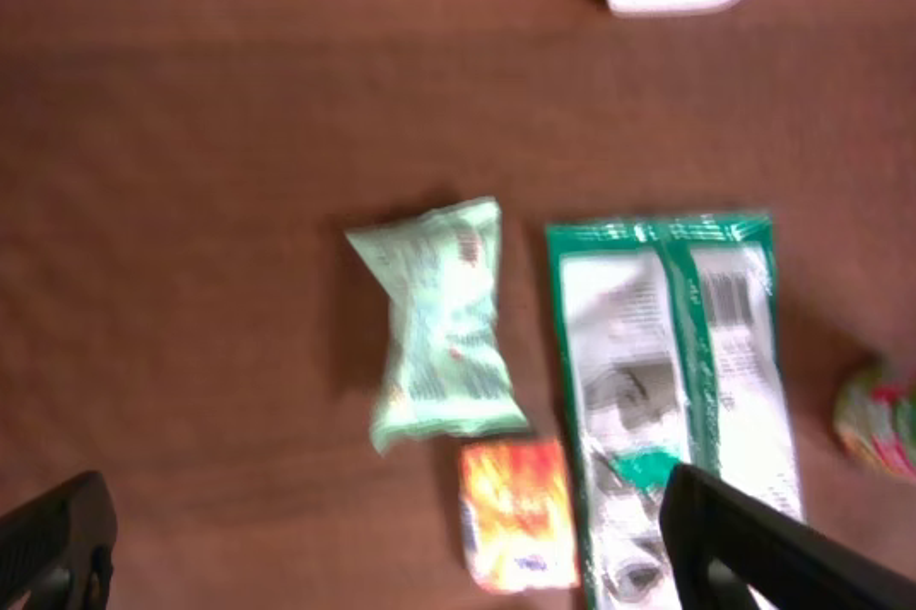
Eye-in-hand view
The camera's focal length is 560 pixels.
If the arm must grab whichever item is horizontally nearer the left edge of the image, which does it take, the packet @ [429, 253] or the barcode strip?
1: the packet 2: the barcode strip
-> 1
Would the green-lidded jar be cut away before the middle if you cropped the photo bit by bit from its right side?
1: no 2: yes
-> 2
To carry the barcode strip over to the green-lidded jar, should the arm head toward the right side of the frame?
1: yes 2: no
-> 1
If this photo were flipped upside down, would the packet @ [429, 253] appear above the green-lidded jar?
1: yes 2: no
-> 2
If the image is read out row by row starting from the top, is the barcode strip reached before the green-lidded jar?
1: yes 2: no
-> 1
